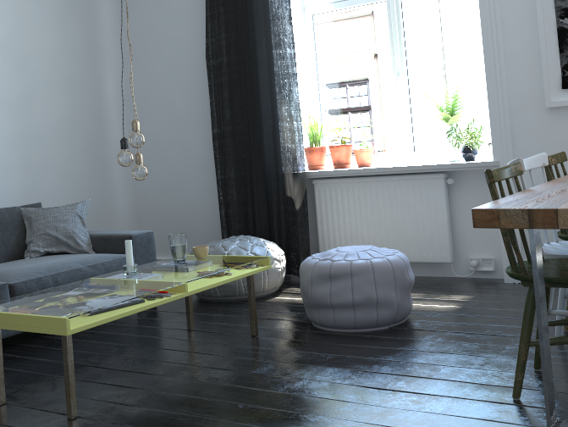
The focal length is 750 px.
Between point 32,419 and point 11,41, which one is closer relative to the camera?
point 32,419

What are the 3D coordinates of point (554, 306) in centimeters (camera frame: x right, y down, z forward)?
(144, 49, 415)

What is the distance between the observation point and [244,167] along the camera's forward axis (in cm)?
564

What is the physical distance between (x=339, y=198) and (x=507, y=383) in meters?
2.60

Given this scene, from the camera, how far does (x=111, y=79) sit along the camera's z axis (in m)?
6.22

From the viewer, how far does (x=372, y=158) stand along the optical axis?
551 cm

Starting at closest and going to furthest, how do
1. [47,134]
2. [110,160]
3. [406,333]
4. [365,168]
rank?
[406,333], [365,168], [47,134], [110,160]

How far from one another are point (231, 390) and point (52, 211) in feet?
7.75

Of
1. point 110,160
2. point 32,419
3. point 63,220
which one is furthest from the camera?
point 110,160

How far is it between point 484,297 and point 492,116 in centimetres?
114

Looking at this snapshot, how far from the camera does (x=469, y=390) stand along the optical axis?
2.93m

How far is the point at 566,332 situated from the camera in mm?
3613

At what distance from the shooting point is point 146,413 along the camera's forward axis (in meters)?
2.91

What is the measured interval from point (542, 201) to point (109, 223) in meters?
4.33

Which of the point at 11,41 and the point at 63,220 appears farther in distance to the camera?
the point at 11,41

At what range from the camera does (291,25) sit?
17.5 ft

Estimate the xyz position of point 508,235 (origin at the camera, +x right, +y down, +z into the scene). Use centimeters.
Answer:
(81, 7, 275)

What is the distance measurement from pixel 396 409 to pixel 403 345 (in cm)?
83

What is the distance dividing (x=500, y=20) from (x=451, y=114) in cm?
78

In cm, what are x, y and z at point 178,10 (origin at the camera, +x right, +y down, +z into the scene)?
(-87, -167, 598)

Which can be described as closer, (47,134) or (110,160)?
(47,134)

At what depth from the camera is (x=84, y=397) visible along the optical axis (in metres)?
3.16

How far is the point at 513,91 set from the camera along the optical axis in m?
4.68
